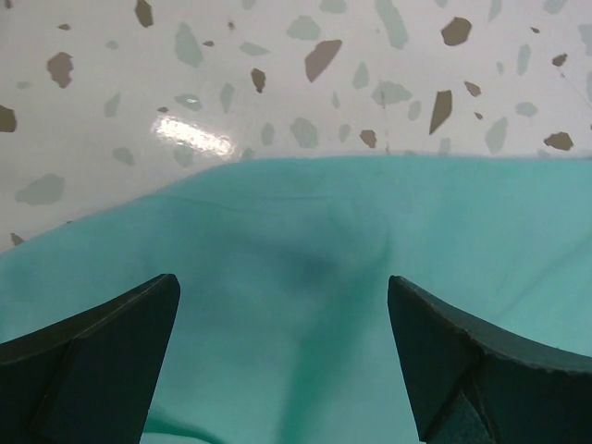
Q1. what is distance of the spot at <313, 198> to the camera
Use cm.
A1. 19.9 centimeters or so.

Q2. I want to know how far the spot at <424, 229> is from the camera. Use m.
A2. 0.209 meters or so.

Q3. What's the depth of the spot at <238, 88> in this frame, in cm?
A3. I'd say 19.0 centimeters.

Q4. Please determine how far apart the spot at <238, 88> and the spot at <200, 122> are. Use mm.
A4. Estimated: 27 millimeters.

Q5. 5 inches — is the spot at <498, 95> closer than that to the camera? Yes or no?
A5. No

